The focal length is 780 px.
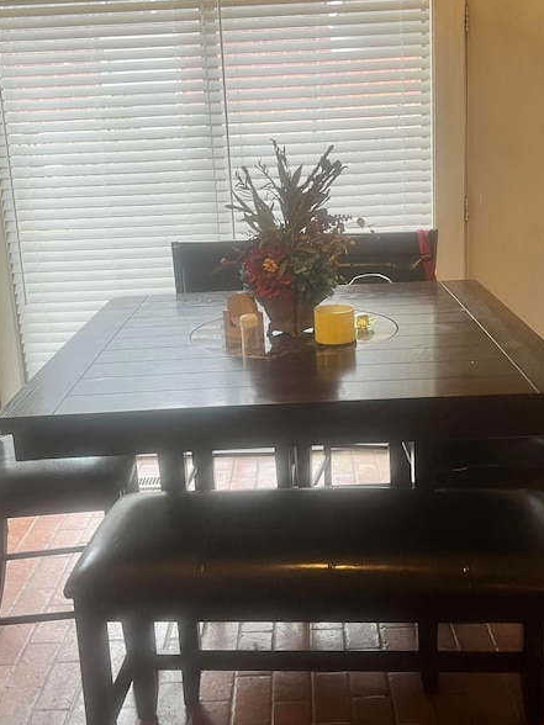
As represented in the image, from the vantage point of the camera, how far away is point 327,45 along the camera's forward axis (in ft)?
9.88

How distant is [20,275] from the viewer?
328 cm

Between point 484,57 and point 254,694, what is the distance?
2439 mm

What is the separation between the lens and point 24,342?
3359mm

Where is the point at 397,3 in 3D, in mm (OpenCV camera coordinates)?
(488, -1396, 2960)

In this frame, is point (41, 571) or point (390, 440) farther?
point (41, 571)

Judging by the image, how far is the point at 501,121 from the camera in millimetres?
3075

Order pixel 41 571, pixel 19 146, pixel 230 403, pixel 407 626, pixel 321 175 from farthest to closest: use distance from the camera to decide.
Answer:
pixel 19 146, pixel 41 571, pixel 407 626, pixel 321 175, pixel 230 403

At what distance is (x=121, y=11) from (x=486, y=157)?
1.56m

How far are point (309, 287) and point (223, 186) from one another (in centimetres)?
144

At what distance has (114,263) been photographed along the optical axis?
3.28 metres

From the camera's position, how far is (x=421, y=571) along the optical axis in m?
1.48

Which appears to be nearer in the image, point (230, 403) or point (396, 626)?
point (230, 403)

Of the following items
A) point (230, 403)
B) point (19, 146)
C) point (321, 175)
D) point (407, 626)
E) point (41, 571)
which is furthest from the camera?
point (19, 146)

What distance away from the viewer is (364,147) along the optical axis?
3109mm

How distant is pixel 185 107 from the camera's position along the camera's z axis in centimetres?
311

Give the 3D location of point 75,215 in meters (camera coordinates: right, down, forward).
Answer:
(-0.81, -0.61, 3.23)

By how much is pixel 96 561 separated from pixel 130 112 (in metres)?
2.10

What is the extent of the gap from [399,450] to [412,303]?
16.9 inches

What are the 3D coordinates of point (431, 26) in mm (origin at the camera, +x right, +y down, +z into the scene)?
(621, -1311, 2976)

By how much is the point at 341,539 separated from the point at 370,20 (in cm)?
221

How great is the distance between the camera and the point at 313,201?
72.0 inches
